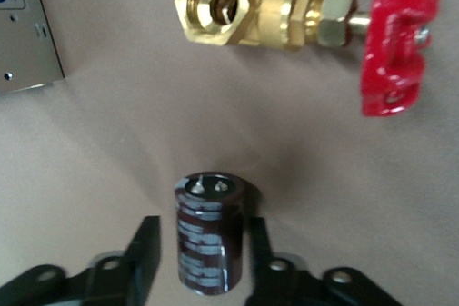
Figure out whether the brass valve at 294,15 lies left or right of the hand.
right
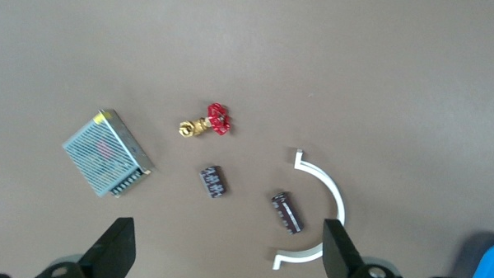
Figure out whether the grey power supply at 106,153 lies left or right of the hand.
left
